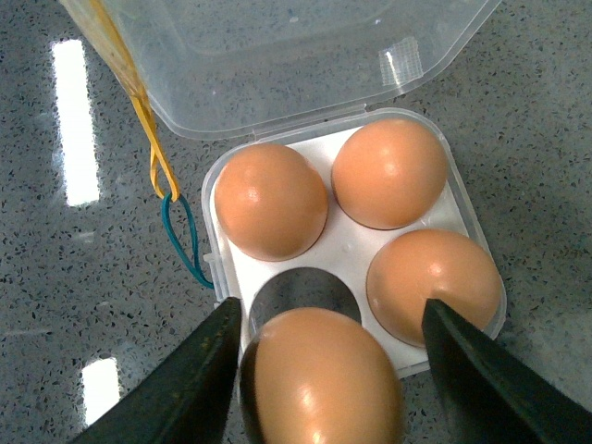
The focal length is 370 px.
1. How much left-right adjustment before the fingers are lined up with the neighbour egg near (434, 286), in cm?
Around 3.5 cm right.
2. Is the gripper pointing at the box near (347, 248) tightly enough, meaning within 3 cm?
Yes
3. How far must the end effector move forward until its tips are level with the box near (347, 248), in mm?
Around 44 mm to go.
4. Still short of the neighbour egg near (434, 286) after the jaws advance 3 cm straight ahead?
No
